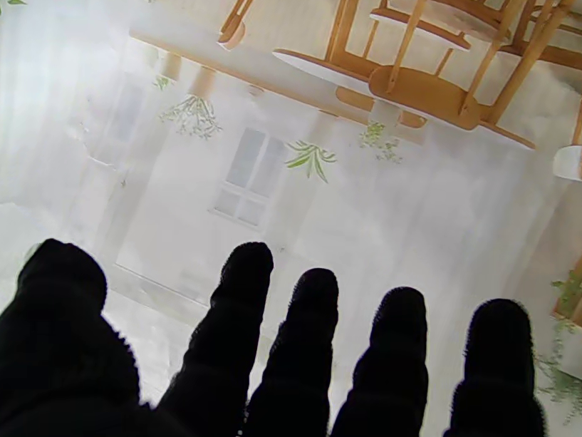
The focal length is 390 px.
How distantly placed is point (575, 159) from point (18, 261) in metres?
0.919

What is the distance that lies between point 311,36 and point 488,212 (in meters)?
0.386

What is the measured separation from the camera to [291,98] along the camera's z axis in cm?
63.2

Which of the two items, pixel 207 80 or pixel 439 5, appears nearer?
pixel 439 5

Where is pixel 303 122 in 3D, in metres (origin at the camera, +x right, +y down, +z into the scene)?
(0.018, -0.152, 0.629)

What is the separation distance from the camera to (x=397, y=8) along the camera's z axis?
0.590 metres

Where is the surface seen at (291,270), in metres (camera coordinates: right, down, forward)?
(0.000, 0.082, 0.613)

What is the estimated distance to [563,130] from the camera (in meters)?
0.603

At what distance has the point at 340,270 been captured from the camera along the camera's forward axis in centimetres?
60.9

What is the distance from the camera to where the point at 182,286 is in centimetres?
62.2

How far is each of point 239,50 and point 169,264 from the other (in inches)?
14.33

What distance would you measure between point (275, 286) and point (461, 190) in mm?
323

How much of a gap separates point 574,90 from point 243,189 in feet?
1.685

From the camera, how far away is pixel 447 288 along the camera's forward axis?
1.995 feet

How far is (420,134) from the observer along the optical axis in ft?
2.026

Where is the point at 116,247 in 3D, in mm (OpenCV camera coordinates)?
(-294, 49, 637)

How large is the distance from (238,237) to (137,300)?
7.84 inches

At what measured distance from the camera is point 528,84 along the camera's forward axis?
606 millimetres

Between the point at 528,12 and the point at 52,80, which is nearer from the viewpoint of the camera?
the point at 528,12

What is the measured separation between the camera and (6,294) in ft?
2.146
